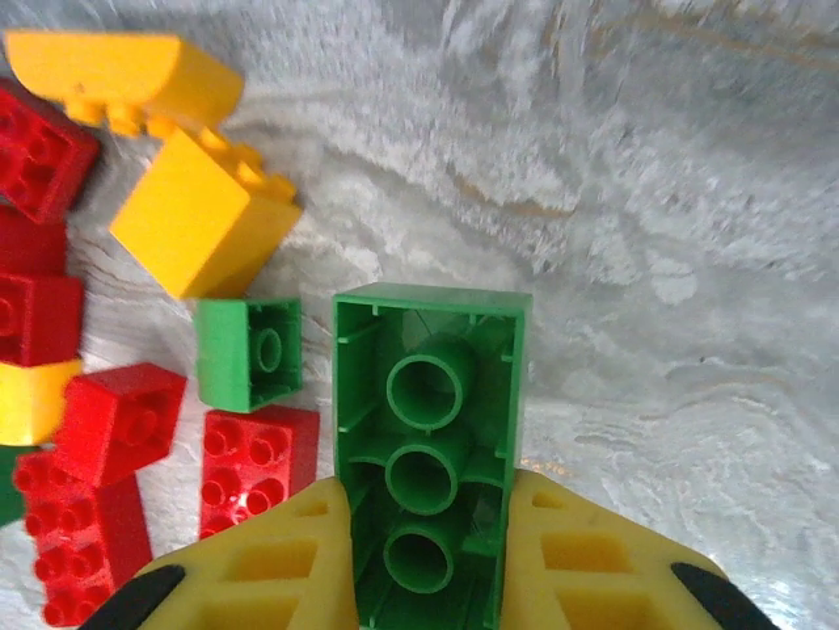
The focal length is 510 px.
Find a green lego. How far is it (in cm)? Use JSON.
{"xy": [424, 442], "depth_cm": 8.6}
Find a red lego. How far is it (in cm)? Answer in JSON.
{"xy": [260, 453], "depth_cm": 15.6}
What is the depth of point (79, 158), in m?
0.17
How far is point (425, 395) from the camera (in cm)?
9.2
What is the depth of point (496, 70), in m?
0.15
